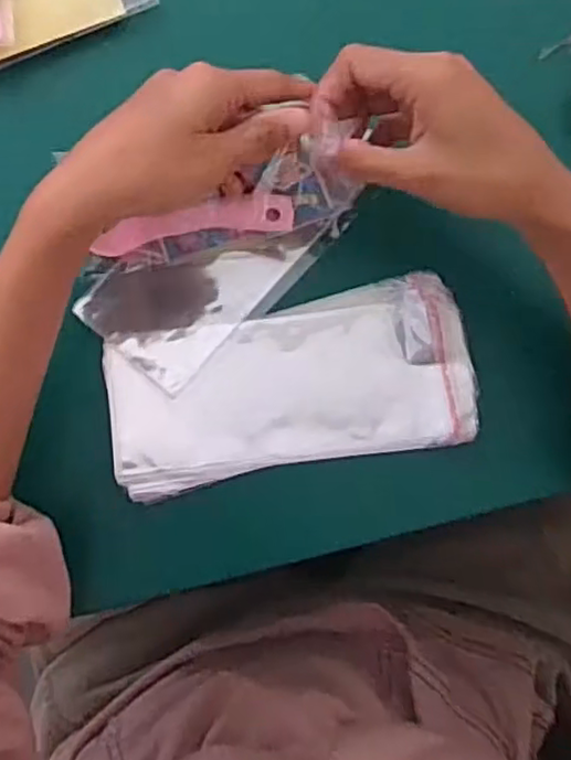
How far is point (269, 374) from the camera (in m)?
0.361
